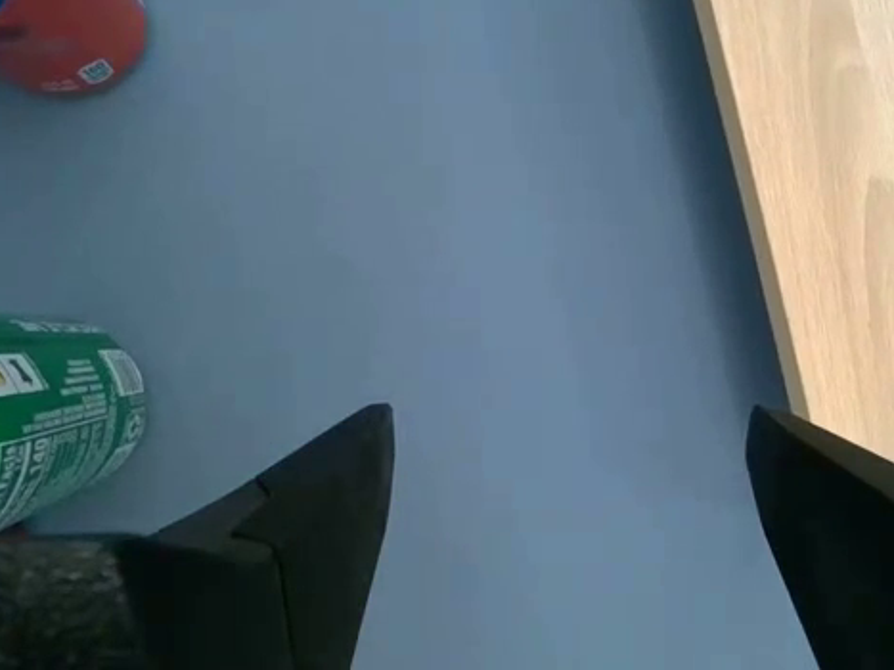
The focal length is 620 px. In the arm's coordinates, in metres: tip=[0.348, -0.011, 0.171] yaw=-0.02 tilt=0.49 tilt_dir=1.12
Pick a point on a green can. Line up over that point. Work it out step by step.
Green can: pixel (14, 441)
Where the gripper would land: (460, 402)
Gap right in the picture: about -0.122 m
Gap up in the picture: about -0.005 m
Picture right, in the arm's axes = (cos(yaw), sin(yaw)) = (cos(-0.02), sin(-0.02)) = (1.000, -0.020)
Picture up, in the arm's axes = (-sin(yaw), cos(yaw)) = (0.020, 1.000)
Move = gap right * picture right + gap up * picture up = -0.122 * (1.000, -0.020) + (-0.005) * (0.020, 1.000) = (-0.122, -0.003) m
Target = tip + move = (0.348, -0.011) + (-0.122, -0.003) = (0.226, -0.014) m
Length of the move = sqrt((-0.122)^2 + (-0.003)^2) = 0.122 m
Lined up before the move (within 0.02 m)? 0.122 >= 0.02, so no
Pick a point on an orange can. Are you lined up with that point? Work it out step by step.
Orange can: pixel (54, 27)
Where the gripper would land: (460, 402)
Gap right in the picture: about -0.139 m
Gap up in the picture: about 0.123 m
Picture right, in the arm's axes = (cos(yaw), sin(yaw)) = (cos(-0.02), sin(-0.02)) = (1.000, -0.020)
Picture up, in the arm's axes = (-sin(yaw), cos(yaw)) = (0.020, 1.000)
Move = gap right * picture right + gap up * picture up = -0.139 * (1.000, -0.020) + 0.123 * (0.020, 1.000) = (-0.137, 0.126) m
Target = tip + move = (0.348, -0.011) + (-0.137, 0.126) = (0.211, 0.115) m
Length of the move = sqrt((-0.137)^2 + 0.126^2) = 0.186 m
Lined up (within 0.02 m)? 0.186 >= 0.02, so no
